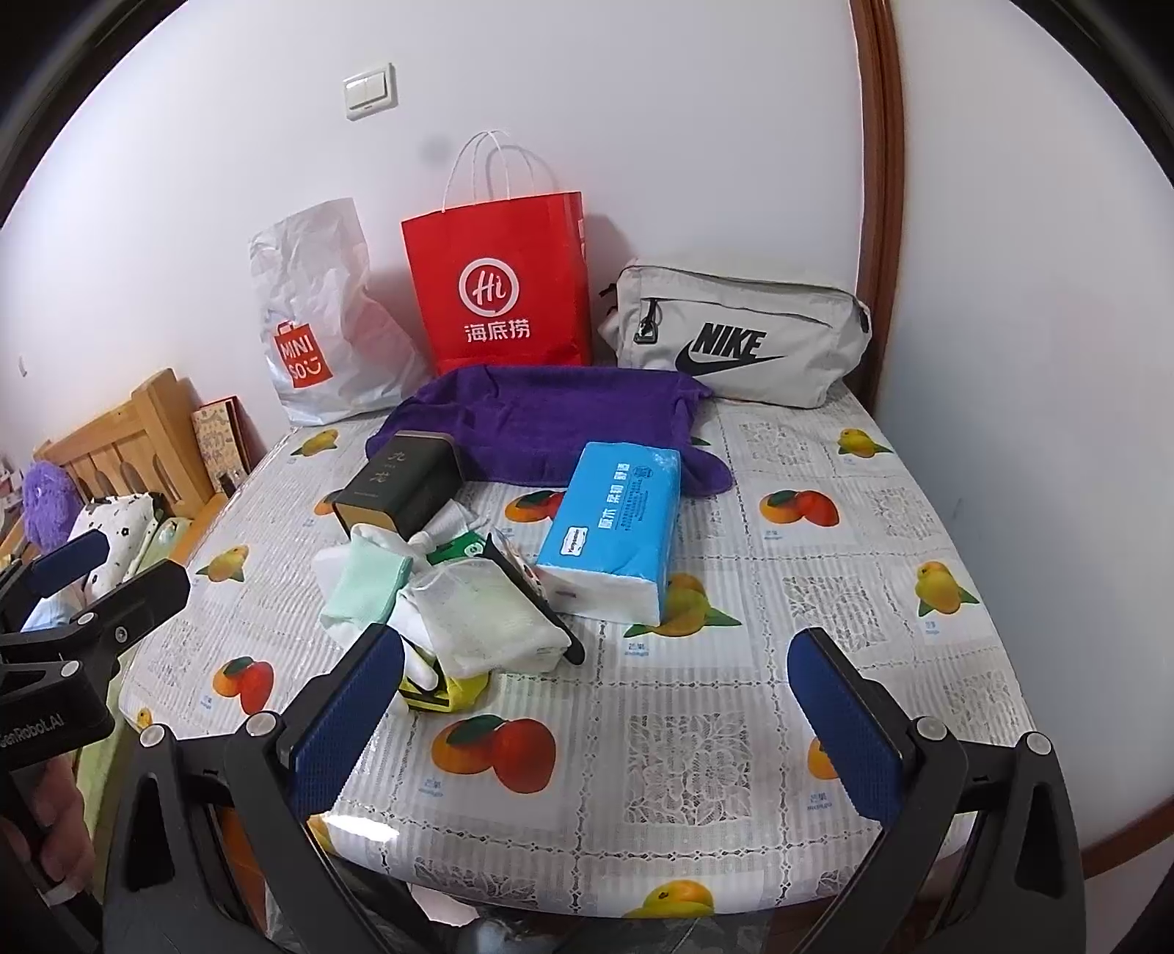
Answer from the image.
Q1. How wide must the gripper open to fit around the blue tissue pack? Roughly is fine. Write numbers in words.
A1. Nine centimetres.

Q2. The white MINISO plastic bag near (340, 359) or the blue tissue pack, which one's closer?
A2. The blue tissue pack.

